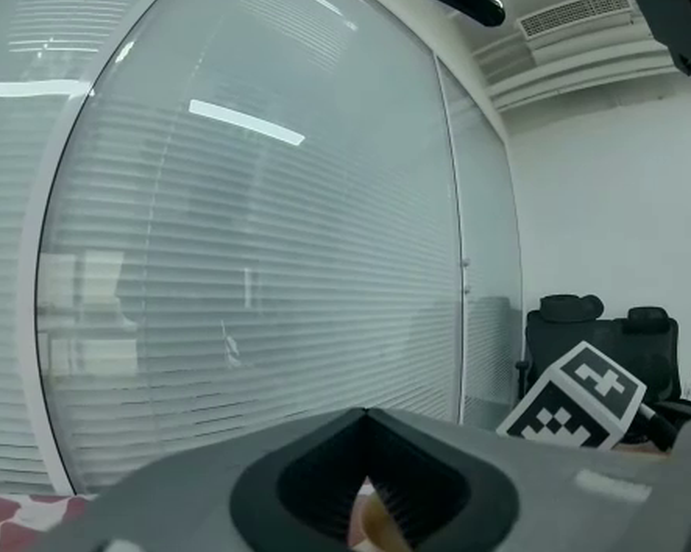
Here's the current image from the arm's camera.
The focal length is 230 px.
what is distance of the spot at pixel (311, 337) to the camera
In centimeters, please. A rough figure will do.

44 cm

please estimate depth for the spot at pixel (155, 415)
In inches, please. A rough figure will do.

10 in

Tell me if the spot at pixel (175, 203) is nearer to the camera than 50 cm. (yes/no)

yes

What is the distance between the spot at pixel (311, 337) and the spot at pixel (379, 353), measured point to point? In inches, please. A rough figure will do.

8 in

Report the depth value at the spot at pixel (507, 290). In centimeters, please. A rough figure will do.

120 cm

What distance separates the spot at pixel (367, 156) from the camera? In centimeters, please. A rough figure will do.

57 cm

